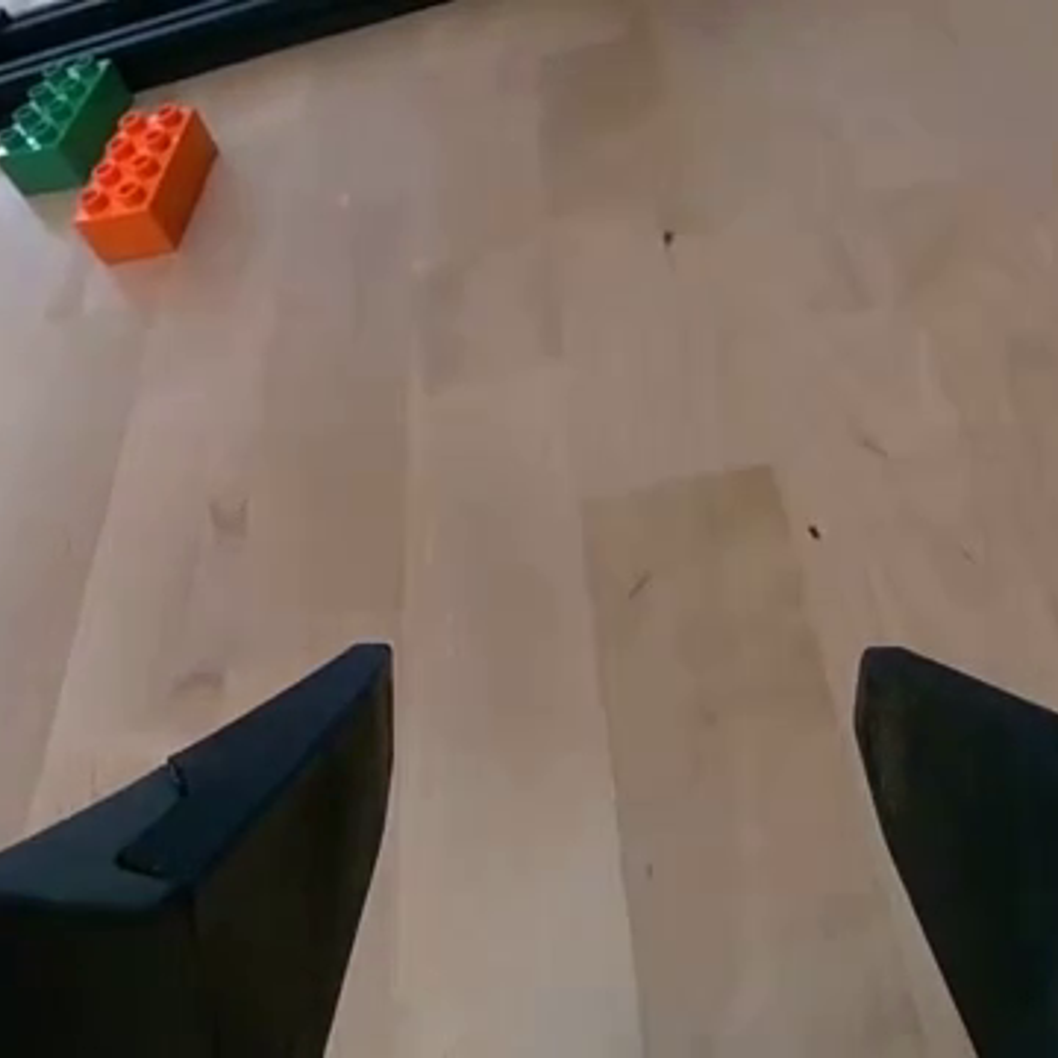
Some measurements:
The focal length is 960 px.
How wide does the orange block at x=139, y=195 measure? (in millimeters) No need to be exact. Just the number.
35
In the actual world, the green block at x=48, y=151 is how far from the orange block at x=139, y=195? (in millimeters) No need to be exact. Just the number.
78
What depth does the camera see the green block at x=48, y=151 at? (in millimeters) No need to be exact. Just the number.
382
